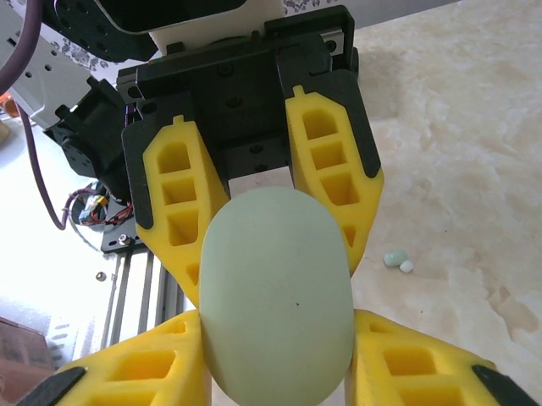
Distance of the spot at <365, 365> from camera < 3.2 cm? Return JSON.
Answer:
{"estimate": false}
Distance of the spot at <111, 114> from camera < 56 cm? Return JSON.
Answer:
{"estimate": true}
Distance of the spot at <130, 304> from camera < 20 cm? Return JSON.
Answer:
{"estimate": false}
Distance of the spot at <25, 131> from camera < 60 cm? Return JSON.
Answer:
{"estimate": true}
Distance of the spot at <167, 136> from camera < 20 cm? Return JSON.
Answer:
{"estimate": true}
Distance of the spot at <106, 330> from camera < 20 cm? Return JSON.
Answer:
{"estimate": false}
